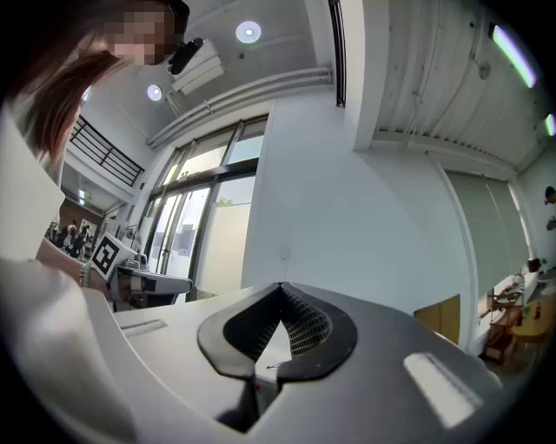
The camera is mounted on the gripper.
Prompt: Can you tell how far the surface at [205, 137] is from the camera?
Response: 366.2 centimeters.

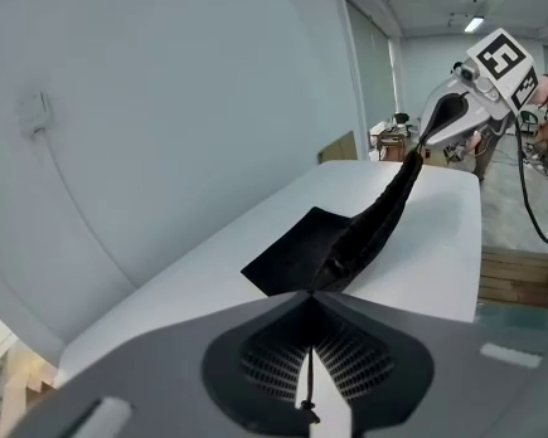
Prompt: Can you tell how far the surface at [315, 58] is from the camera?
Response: 93.2 centimeters.

